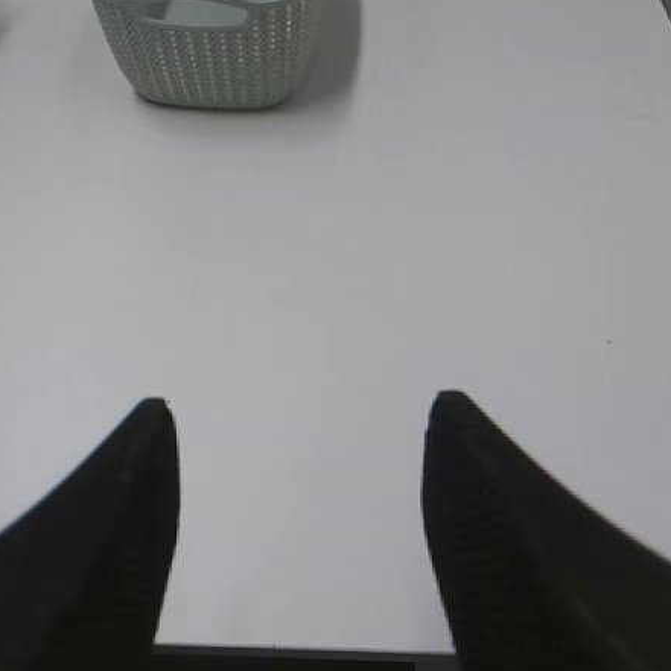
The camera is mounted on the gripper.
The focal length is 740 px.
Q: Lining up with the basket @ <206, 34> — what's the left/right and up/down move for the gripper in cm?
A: Left: 5.4 cm, then up: 2.9 cm.
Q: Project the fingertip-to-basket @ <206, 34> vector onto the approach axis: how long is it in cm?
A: 39.1 cm.
